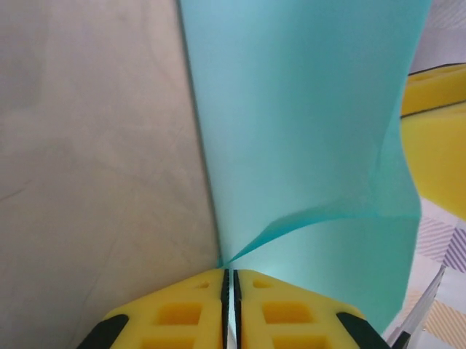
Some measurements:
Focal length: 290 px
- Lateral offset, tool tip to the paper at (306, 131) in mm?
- right 23 mm
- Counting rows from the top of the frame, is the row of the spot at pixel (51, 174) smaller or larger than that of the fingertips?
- smaller
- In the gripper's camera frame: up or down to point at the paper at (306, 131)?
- up
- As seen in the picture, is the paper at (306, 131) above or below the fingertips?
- above
